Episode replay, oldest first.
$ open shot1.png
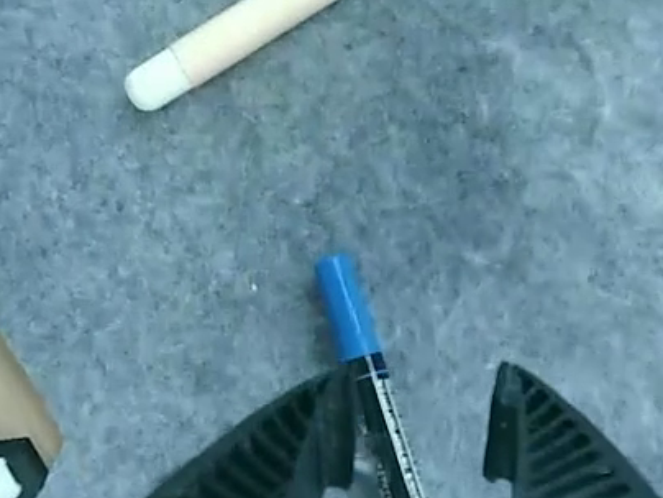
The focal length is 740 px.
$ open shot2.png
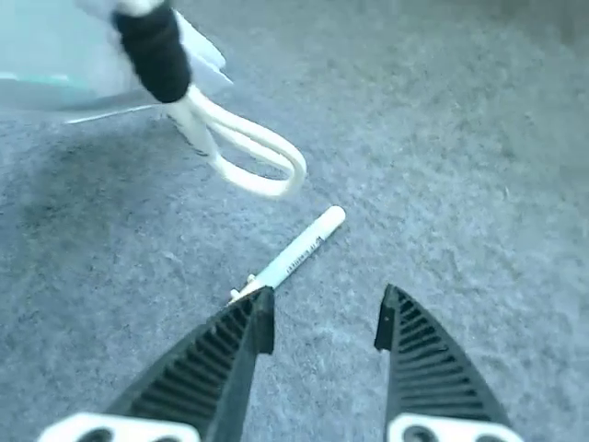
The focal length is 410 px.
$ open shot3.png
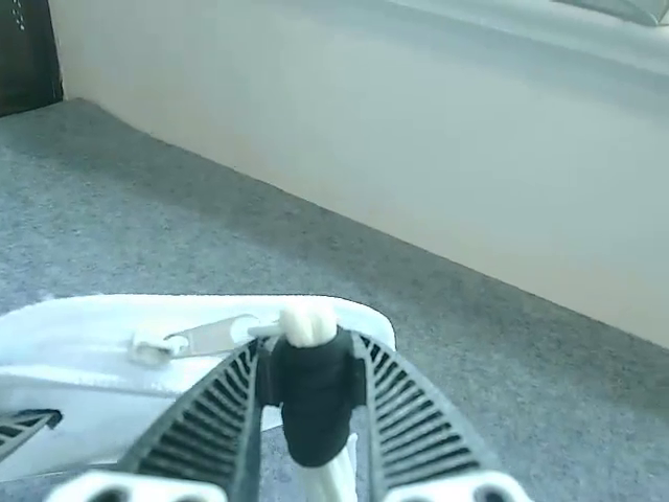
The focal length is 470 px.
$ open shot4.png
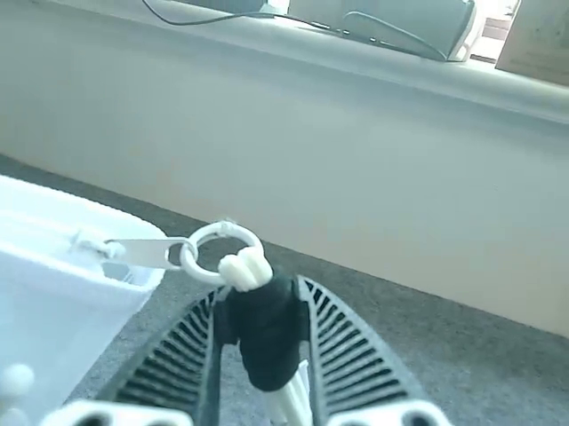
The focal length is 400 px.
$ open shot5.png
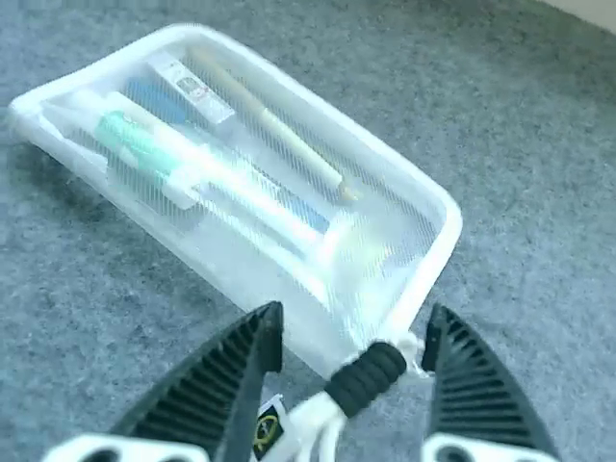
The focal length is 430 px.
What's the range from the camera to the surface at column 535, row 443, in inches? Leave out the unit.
3.0
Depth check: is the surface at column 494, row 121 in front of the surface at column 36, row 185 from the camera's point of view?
No
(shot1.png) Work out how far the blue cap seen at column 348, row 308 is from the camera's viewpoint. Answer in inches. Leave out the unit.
6.9
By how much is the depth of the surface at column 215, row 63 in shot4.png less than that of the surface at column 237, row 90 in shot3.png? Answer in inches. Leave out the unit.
3.9
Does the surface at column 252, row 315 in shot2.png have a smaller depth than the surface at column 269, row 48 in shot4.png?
Yes
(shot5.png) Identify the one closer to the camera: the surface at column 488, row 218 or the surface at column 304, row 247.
surface at column 304, row 247
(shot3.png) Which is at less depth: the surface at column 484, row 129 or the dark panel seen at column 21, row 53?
surface at column 484, row 129
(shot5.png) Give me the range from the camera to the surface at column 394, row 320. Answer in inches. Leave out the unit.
7.8
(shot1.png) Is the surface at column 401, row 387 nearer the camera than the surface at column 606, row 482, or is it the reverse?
surface at column 606, row 482
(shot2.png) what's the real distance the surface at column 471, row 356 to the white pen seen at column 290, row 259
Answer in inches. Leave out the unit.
4.0
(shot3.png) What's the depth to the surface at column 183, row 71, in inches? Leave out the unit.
23.1
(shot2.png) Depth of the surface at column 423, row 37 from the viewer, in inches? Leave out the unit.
12.0
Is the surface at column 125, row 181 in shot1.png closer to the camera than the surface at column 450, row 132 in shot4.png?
Yes
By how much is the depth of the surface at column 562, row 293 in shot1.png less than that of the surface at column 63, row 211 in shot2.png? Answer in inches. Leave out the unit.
4.2
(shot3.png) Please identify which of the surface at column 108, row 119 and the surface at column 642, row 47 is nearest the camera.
surface at column 642, row 47
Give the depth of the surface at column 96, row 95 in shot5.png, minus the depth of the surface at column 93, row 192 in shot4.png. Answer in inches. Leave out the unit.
-13.6
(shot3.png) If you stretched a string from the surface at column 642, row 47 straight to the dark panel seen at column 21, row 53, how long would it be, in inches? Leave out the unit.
30.4
